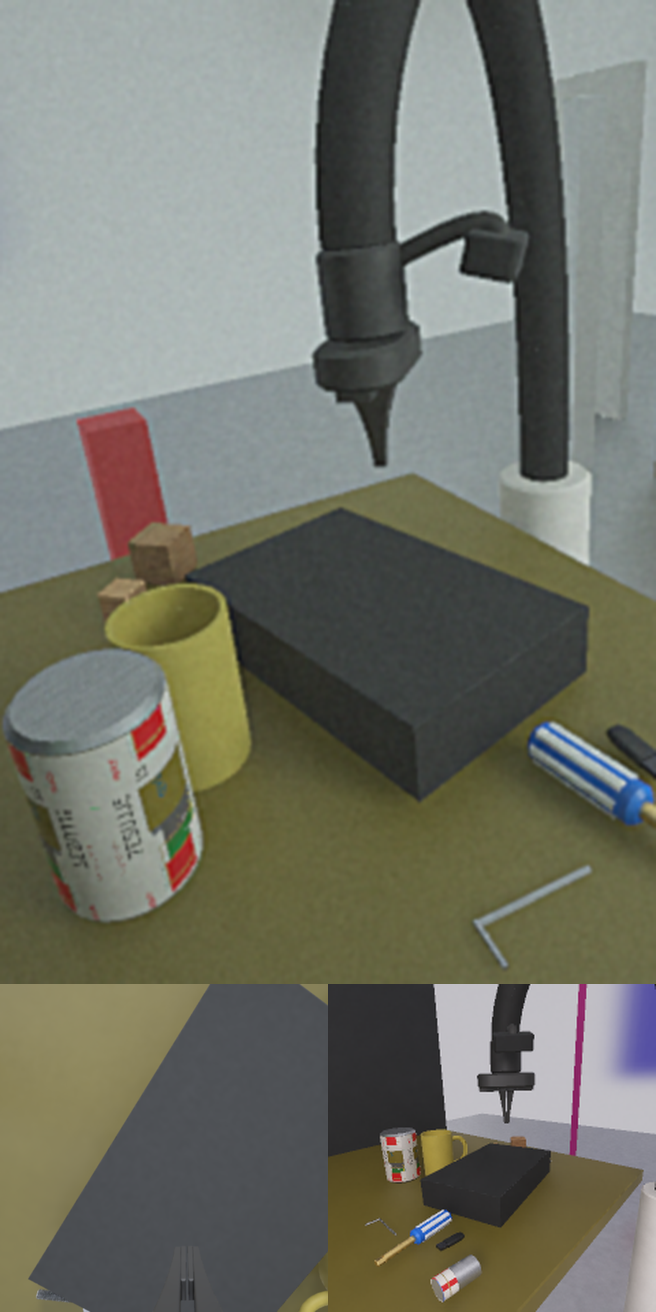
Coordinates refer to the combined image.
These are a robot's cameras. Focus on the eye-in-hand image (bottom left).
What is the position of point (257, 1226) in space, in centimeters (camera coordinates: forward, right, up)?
(21.9, 6.0, -5.1)

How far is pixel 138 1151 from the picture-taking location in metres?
0.210

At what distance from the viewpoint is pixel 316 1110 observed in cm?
19.8

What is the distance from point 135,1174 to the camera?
21.4 centimetres

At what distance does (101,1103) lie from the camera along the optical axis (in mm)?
256

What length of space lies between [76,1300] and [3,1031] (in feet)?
0.639

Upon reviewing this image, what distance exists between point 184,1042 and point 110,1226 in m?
0.123

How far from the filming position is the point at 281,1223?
0.217 meters

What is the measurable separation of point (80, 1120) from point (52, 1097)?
2.6cm

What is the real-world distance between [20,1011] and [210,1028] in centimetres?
13.9

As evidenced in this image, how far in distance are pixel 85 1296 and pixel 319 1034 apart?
0.731ft

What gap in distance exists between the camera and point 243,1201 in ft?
0.705

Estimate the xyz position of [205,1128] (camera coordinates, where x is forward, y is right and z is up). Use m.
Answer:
(0.204, 0.025, 0.012)

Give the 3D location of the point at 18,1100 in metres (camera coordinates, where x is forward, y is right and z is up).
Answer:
(0.259, -0.107, 0.035)

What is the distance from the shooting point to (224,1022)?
189mm

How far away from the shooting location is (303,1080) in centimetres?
19.4

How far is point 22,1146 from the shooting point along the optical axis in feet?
0.879
